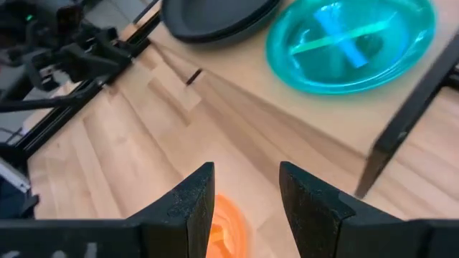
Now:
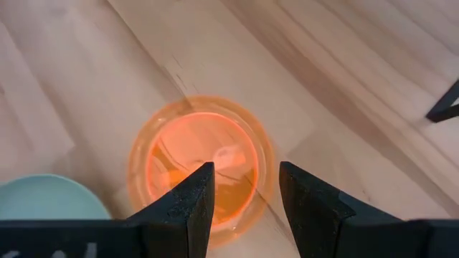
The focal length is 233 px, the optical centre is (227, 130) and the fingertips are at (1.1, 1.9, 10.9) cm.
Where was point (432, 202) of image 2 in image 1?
out of view
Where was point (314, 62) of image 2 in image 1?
[273, 161]
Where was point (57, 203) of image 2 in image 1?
out of view
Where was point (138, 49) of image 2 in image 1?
[164, 162]
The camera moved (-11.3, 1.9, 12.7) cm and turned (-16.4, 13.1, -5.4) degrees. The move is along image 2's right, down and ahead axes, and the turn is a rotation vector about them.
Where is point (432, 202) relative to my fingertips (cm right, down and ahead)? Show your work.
Same point in image 1: out of view, so can't triangulate
Estimated depth ~ 21.9 cm
Right of the camera ~ 19.6 cm
Down from the camera ~ 6.8 cm
From the fingertips = (right, down, depth) - fingertips = (19.6, 6.8, 21.9) - (1.1, 1.9, 10.9) = (18.5, 4.9, 11.0) cm
Between the fingers? no
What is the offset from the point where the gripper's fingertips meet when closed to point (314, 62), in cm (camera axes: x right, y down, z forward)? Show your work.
Same point in image 1: (273, 161)
Lens distortion: small
Without the rotation = (273, 161) rotated by (16.4, -13.1, 5.4) degrees = (219, 95)
Shift in x = 219 - 314 = -95 px
Pixels from centre = 219 - 227 = -8 px
Depth = (focal length * move right - pixels from centre * move ahead) / shift = (233 * (-11.3) - (-8) * 12.7) / (-95) = (-2632.9 - (-101.6)) / (-95) = -2531.3 / (-95) = 26.6 cm
Right of the camera = (x - centre x) * depth / focal length = (314 - 227) * 26.6 / 233 = 9.9 cm
Down from the camera = (y - centre y) * depth / focal length = (62 - 130) * 26.6 / 233 = -7.8 cm
From the fingertips = (right, down, depth) - fingertips = (9.9, -7.8, 26.6) - (1.1, 1.9, 10.9) = (8.8, -9.7, 15.7) cm
Between the fingers? no
